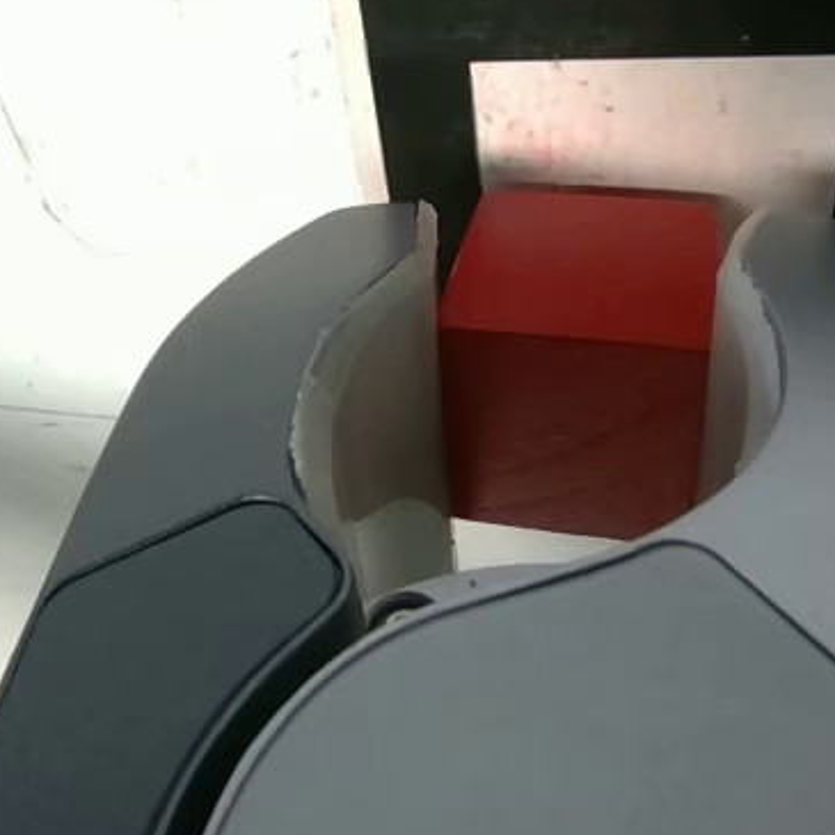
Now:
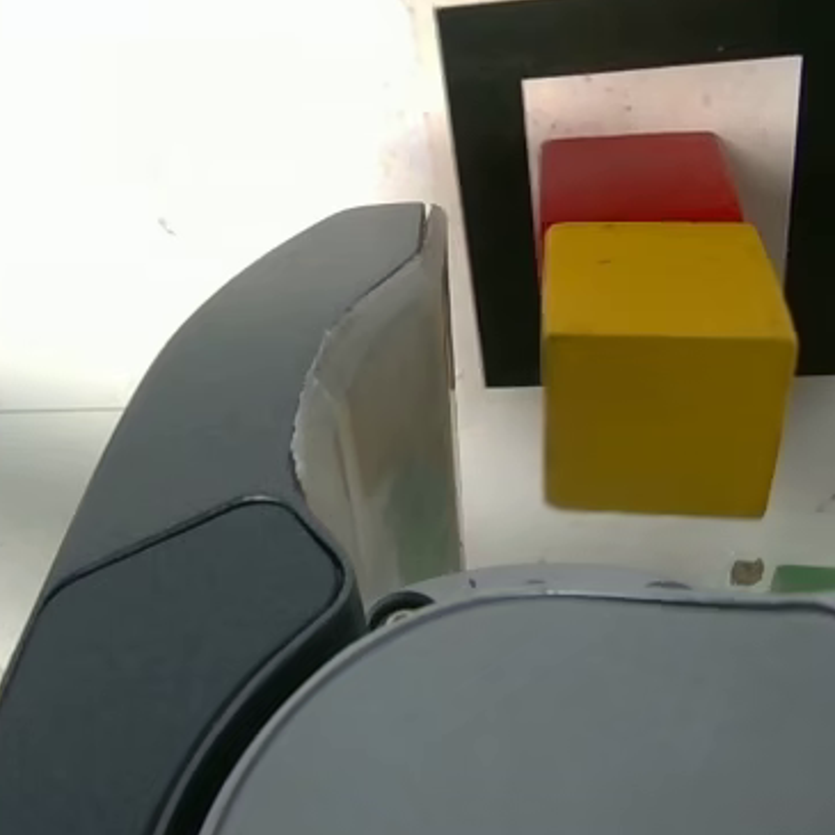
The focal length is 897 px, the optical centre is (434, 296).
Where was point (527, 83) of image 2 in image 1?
[477, 66]
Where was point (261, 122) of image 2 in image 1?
[143, 92]
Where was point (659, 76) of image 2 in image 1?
[656, 70]
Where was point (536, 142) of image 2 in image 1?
[488, 146]
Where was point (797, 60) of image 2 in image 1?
out of view
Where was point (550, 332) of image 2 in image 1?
moved
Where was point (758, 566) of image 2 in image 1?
hidden
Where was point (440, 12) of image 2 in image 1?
out of view
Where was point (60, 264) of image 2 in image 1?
out of view
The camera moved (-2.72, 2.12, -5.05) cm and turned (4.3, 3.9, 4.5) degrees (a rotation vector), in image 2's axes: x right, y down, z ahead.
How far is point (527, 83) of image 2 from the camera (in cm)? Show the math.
Match in image 1: (477, 66)
Lens distortion: small
With the camera's turn undone = (477, 66) rotated by (-4.3, -3.9, -4.5) degrees = (400, 136)
Disparity in x = 400 - 527 = -127 px
Pixels from centre = 400 - 434 = -34 px
Depth = (focal length * move right - pixels from centre * move ahead) / disparity = (897 * (-2.72) - (-34) * (-5.05)) / (-127) = (-2439.84 - 171.7) / (-127) = -2611.54 / (-127) = 20.6 cm
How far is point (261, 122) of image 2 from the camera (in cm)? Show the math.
Match in image 1: (143, 92)
Lens distortion: small
With the camera's turn undone = (143, 92) rotated by (-4.3, -3.9, -4.5) degrees = (66, 183)
Disparity in x = 66 - 261 = -195 px
Pixels from centre = 66 - 434 = -368 px
Depth = (focal length * move right - pixels from centre * move ahead) / disparity = (897 * (-2.72) - (-368) * (-5.05)) / (-195) = (-2439.84 - 1858.4) / (-195) = -4298.24 / (-195) = 22.0 cm
